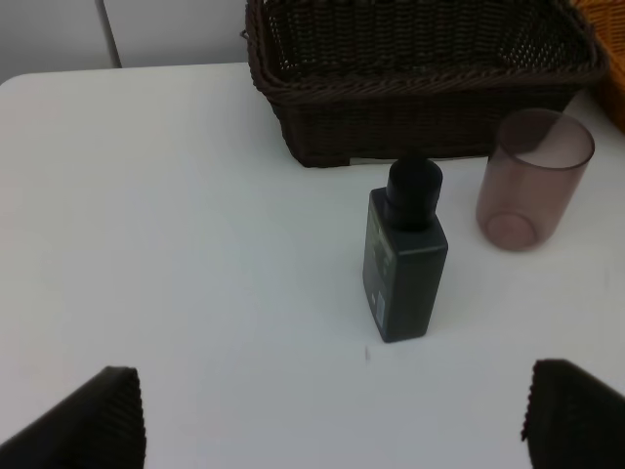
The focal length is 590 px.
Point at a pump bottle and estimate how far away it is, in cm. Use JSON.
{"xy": [404, 257], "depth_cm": 35.6}
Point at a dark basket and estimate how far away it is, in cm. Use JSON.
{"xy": [420, 83], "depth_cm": 46.5}
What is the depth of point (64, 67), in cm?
72.4
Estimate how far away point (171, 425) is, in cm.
39.1
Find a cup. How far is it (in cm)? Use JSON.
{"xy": [532, 178], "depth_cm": 42.0}
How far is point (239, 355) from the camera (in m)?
0.425
